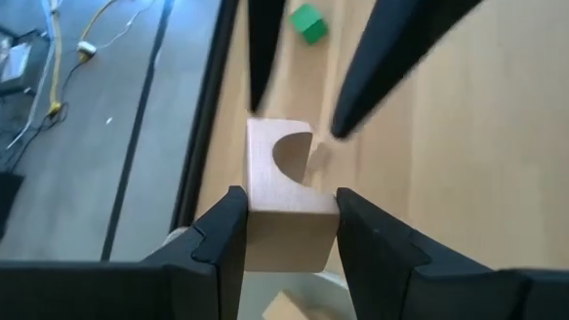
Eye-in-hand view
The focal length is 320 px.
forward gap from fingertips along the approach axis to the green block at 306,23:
30.6 cm
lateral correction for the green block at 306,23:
right
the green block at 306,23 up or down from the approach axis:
up
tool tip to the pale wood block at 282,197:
0.6 cm
